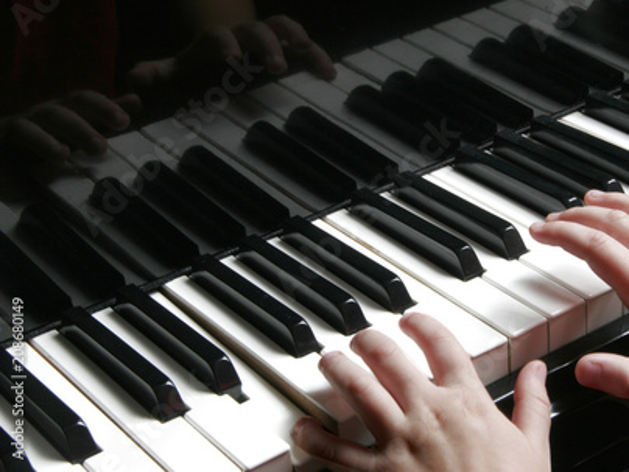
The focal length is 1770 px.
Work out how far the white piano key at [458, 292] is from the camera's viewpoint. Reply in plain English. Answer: The depth of the white piano key at [458, 292] is 85.3 cm.
